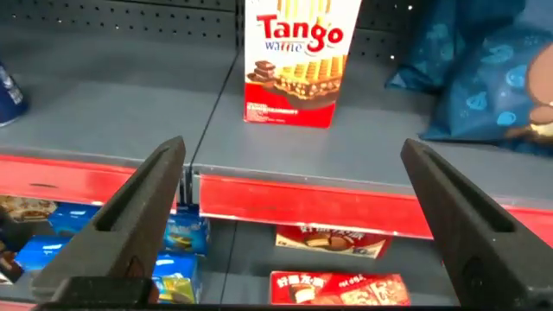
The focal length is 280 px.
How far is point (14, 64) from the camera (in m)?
0.382
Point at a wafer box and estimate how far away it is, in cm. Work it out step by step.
Pixel: (299, 60)
Opposite edges: (245, 63), (346, 63)
Apparent span = 346 - 245 = 101 px
Physical span: about 10.3 cm
Depth = focal length * physical span / apparent span = 280 * 10.3 / 101 = 28.6 cm
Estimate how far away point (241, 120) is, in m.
0.328
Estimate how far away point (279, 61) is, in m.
0.287
